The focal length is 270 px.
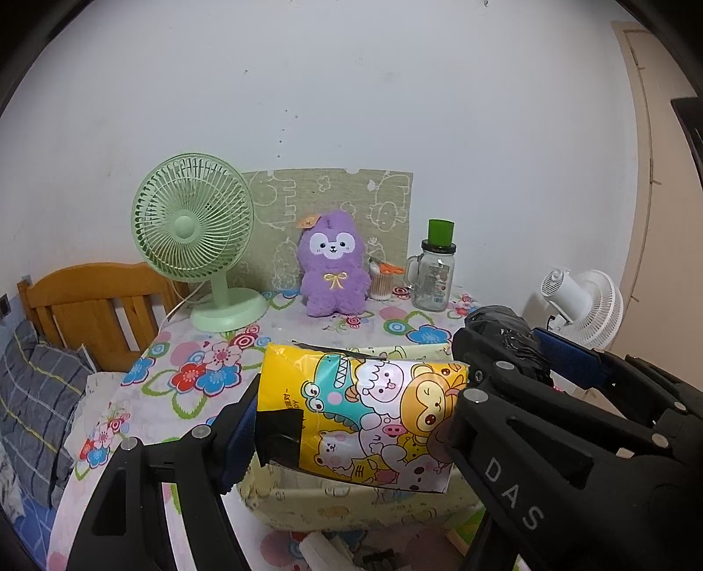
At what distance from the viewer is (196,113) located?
0.418 meters

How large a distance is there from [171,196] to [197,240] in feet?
0.280

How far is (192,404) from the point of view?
0.302 meters

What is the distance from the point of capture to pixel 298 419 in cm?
8.4

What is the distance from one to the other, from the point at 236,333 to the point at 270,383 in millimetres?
425

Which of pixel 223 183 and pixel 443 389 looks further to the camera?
pixel 223 183

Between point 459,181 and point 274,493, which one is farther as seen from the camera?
point 459,181

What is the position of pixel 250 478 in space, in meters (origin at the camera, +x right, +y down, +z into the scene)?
(-0.067, 0.110, 0.139)

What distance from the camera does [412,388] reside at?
3.26 inches

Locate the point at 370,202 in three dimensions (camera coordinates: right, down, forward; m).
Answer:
(0.037, -0.236, 0.580)

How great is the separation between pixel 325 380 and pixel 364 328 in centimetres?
40.8

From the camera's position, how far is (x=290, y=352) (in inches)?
3.54

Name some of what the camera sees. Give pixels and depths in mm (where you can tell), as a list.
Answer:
- printed fabric board (378,198): 577 mm
- purple plush rabbit (333,268): 510 mm
- pale yellow fabric box (351,501): 133 mm
- green cap (440,233): 491 mm
- wooden headboard (88,302)
- green desk fan (193,237): 345 mm

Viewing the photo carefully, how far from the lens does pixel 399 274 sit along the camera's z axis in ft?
1.937

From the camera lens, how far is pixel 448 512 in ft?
0.591

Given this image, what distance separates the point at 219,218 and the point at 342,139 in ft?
1.082

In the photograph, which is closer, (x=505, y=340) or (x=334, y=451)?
(x=334, y=451)

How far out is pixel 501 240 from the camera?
657 mm
